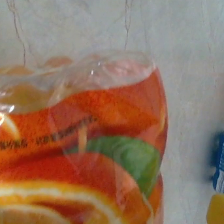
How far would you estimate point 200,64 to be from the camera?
0.187 meters

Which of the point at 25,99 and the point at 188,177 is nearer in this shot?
the point at 25,99

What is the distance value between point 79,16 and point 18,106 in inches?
3.05

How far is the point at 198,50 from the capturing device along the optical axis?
18.3 cm

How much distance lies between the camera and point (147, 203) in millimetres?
72

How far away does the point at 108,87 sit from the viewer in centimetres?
6.1

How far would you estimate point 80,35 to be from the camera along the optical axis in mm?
119

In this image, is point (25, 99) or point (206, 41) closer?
point (25, 99)

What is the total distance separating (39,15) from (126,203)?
3.21 inches

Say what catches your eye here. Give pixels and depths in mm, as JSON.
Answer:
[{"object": "orange-labelled plastic bottle", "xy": [67, 169], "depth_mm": 57}]

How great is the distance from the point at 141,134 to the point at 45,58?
0.063m

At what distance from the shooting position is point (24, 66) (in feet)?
0.340

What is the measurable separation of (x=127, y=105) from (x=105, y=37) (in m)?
0.075

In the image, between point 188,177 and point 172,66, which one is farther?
point 188,177

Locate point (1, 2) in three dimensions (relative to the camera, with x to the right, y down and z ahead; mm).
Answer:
(-42, -42, 93)

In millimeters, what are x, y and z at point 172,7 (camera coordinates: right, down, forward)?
(36, -62, 158)

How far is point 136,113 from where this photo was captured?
0.213 ft

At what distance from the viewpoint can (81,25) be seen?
0.119 m
